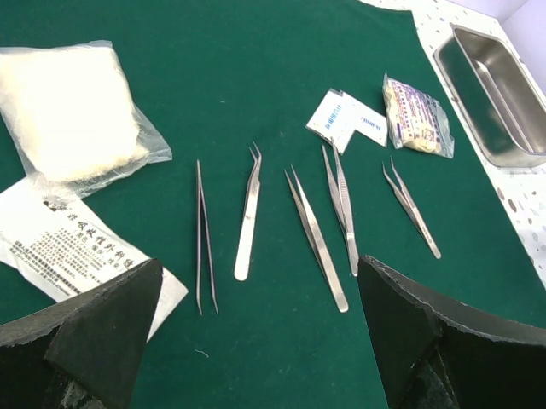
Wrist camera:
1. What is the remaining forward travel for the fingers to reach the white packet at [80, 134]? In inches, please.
4.2
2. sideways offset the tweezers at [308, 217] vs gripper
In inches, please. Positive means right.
1.4
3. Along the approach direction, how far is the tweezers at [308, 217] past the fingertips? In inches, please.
4.2
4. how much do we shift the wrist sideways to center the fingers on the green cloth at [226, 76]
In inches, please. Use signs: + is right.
-1.6
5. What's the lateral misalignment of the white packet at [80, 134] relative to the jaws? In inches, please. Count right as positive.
-5.0
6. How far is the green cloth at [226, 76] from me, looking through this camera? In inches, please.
12.8
